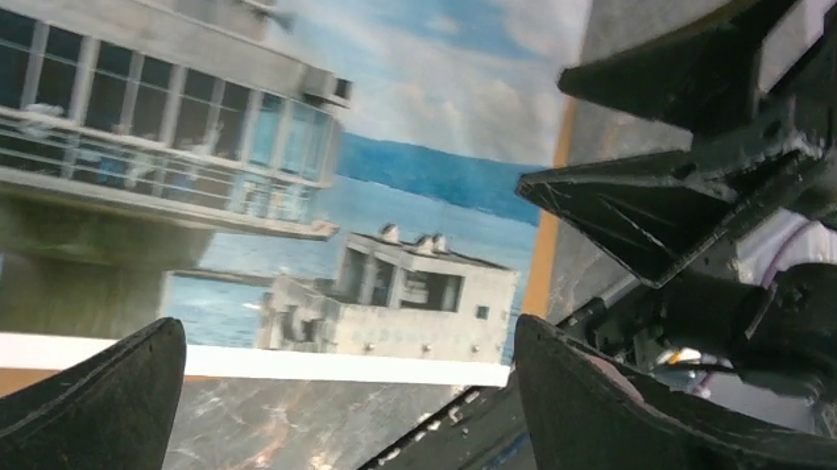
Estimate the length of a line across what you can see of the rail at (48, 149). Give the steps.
True size ≈ 2.0 cm
Opposite edges: (44, 174), (53, 123)
Size in the image = √((53 − 44)² + (174 − 123)²) = 52 px
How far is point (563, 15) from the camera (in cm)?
35.8
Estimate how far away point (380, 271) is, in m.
0.32
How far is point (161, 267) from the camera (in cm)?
25.7
